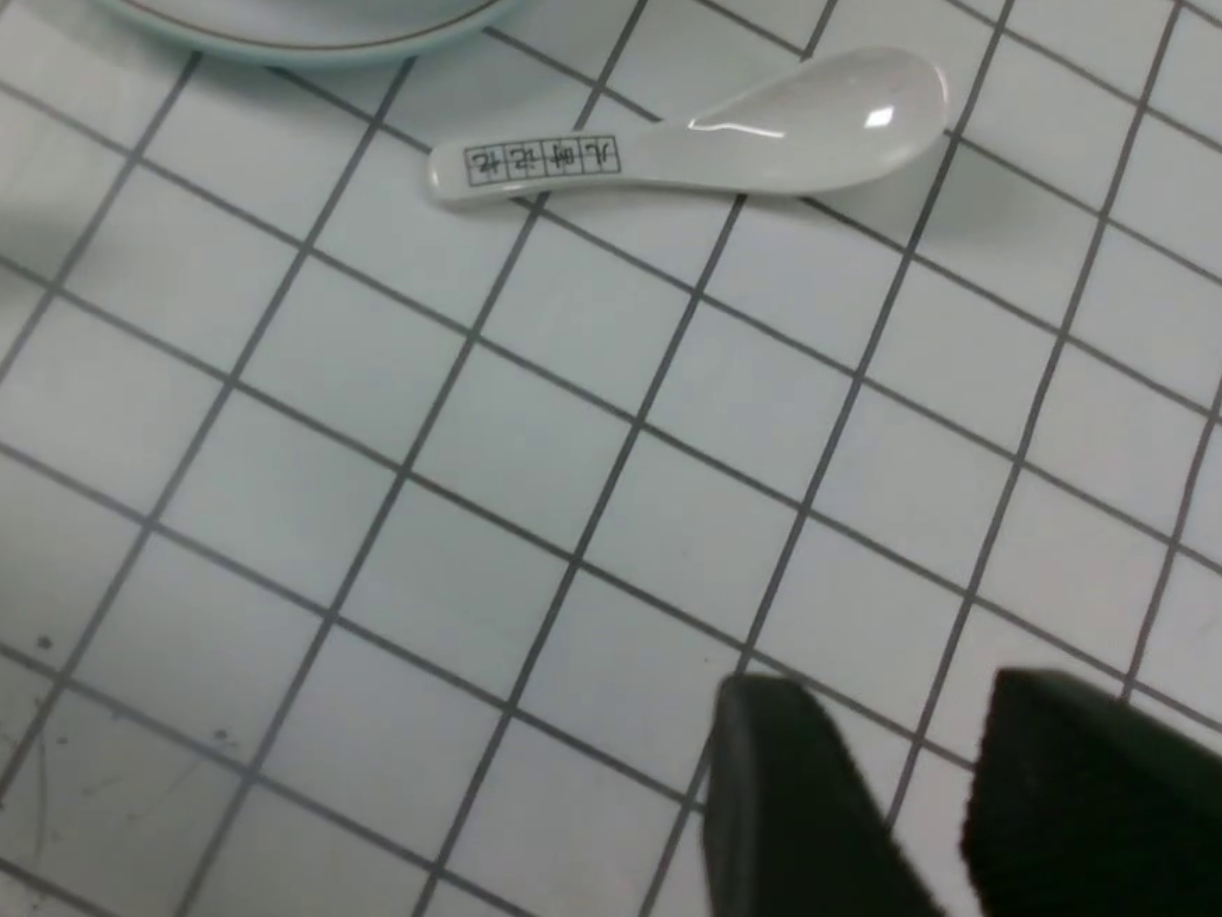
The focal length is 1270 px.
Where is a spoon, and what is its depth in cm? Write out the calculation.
Location: (845, 118)
Endpoints: (507, 197), (949, 96)
Size in the image = √((949 − 507)² + (197 − 96)²) = 453 px
Actual size ≈ 11.6 cm
Depth = focal length × actual size / size in the image = 1270 × 11.6 / 453 = 32.5 cm
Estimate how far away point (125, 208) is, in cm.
31.6
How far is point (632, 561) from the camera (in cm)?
31.7
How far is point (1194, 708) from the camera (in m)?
0.333
